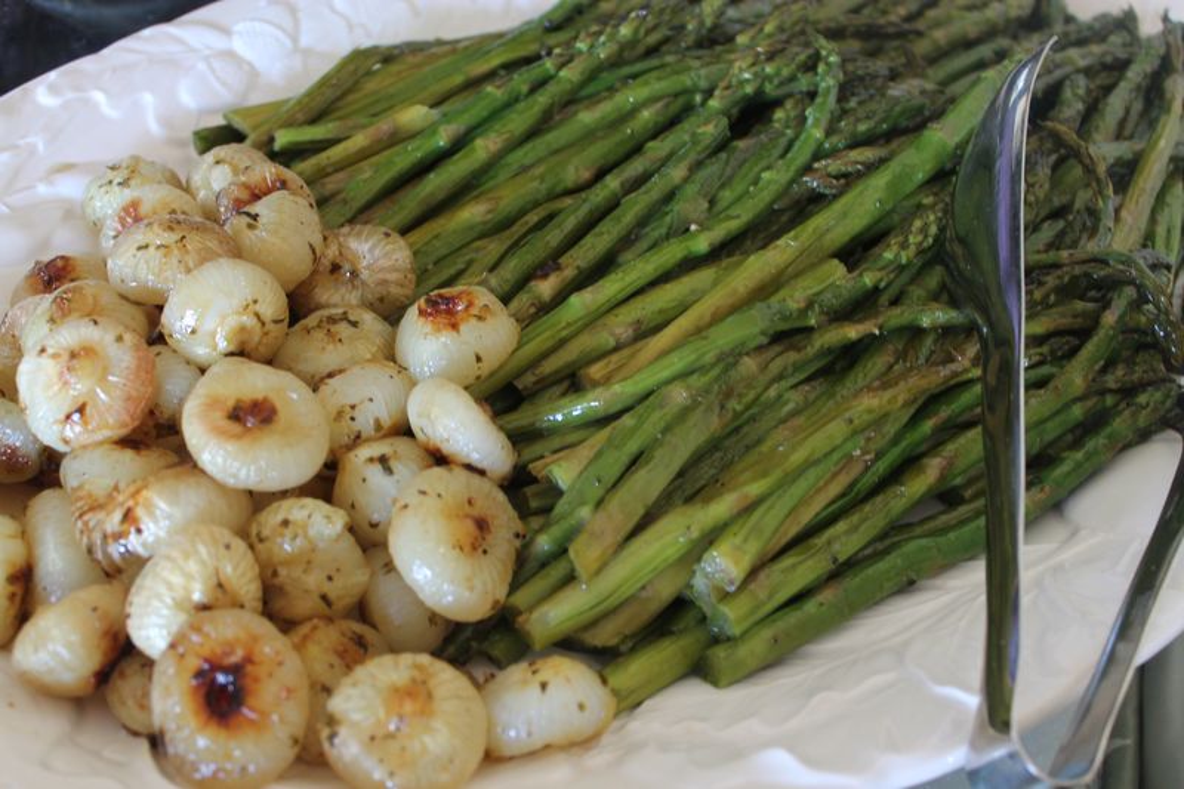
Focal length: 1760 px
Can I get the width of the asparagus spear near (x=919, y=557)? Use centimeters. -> 1.2 centimeters
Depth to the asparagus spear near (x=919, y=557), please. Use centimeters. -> 52.3 centimeters
